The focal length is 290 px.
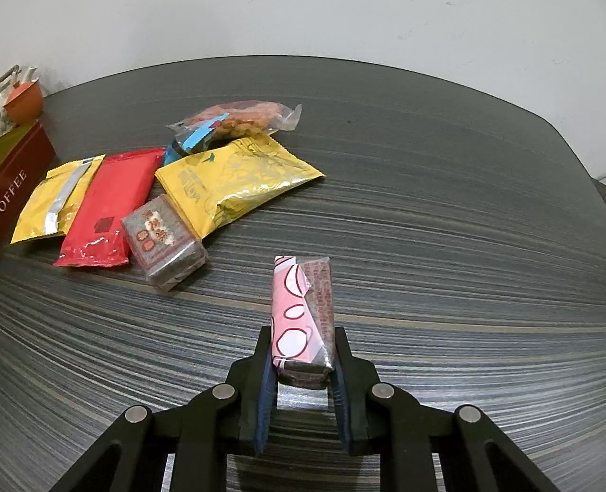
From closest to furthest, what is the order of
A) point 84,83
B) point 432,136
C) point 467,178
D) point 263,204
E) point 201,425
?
point 201,425
point 263,204
point 467,178
point 432,136
point 84,83

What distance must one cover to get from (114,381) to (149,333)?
0.033m

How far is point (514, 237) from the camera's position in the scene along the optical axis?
0.175 m

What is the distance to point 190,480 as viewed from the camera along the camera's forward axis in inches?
1.67

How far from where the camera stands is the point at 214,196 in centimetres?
16.2

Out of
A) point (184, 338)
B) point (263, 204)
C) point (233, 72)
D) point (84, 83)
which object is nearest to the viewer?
point (184, 338)

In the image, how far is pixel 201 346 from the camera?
0.421 feet

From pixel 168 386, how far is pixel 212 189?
111 mm

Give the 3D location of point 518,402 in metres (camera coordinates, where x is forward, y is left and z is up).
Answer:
(0.109, -0.117, -0.083)

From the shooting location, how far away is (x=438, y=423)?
0.063 meters

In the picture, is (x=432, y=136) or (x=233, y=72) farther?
(x=233, y=72)

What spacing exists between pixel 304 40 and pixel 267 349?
0.413 metres

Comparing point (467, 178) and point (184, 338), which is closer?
point (184, 338)

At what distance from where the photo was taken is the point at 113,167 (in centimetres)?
19.2

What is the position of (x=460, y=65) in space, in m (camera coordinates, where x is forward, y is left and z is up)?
(0.326, -0.233, 0.272)

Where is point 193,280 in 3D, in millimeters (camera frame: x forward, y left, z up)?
(149, 59, -18)

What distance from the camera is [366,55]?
34.9 centimetres

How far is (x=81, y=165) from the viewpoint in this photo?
19.8 centimetres

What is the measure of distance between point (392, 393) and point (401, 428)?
0.014m

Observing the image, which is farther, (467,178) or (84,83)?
(84,83)

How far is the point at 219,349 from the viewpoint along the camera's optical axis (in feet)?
0.420

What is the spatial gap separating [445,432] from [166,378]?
119mm

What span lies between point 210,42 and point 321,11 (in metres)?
0.172
